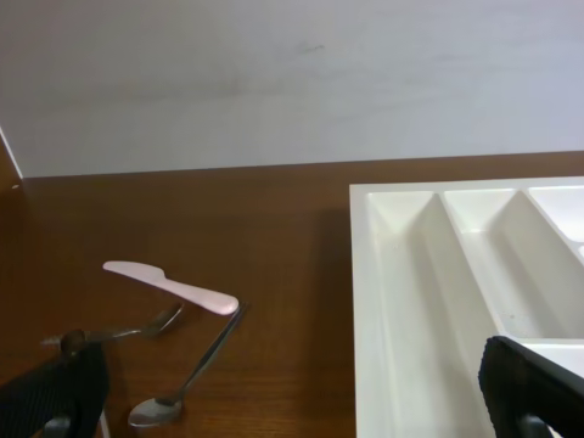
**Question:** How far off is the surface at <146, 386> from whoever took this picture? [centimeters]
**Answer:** 29.5 centimeters

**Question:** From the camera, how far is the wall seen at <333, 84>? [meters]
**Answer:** 0.556 meters

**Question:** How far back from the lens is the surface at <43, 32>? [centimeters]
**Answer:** 56.0 centimeters

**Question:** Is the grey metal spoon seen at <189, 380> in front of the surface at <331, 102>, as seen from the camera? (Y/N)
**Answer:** Y

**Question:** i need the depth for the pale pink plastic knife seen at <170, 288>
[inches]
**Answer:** 15.3 inches

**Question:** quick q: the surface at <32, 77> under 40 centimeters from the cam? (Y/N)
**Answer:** N

